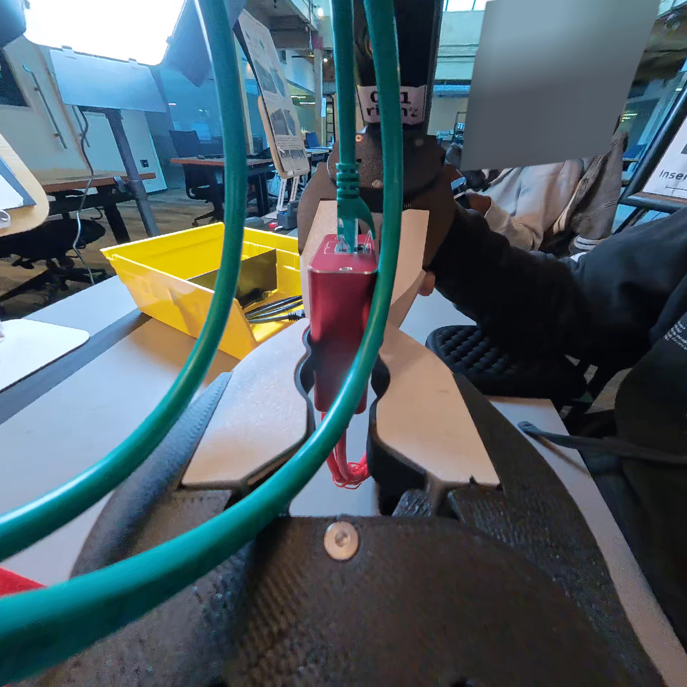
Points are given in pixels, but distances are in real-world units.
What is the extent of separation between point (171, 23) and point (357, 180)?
0.727 metres

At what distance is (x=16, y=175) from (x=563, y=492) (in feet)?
1.883

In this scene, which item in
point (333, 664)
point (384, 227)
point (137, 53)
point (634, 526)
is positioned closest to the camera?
point (333, 664)

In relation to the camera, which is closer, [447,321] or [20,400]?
[20,400]

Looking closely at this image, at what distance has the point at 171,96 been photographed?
4.579 m

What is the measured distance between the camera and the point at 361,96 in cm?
17.1

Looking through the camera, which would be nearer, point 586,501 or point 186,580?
point 186,580

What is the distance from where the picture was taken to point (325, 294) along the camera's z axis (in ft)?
0.321

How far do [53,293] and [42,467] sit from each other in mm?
2324

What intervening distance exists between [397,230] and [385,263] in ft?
0.037

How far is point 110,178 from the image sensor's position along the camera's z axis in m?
1.611

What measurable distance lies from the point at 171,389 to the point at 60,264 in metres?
2.571

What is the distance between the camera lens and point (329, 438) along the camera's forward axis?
68 mm

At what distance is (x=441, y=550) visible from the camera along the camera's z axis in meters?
0.049

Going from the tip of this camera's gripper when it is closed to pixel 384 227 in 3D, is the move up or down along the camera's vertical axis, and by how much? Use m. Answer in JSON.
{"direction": "up", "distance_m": 0.028}

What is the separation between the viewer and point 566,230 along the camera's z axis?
31.79 inches

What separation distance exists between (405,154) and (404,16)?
66 millimetres

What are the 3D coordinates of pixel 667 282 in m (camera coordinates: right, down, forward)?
(0.315, -0.059, 0.280)

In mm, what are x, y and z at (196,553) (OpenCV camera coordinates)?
(-24, 34, 47)

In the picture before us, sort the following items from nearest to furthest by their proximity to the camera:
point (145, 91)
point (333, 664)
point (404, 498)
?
1. point (333, 664)
2. point (404, 498)
3. point (145, 91)

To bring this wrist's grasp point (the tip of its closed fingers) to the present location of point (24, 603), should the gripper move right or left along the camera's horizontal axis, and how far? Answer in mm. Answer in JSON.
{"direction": "left", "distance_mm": 41}

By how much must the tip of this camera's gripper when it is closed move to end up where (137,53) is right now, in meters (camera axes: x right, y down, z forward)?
(-0.390, -0.540, 0.401)

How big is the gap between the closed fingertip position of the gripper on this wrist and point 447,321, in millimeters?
367

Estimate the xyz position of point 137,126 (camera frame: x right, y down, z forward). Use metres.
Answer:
(-3.459, -3.640, 4.842)

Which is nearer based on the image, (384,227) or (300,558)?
(300,558)

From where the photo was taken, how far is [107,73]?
0.533 m

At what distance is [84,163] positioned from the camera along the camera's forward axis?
413.5cm
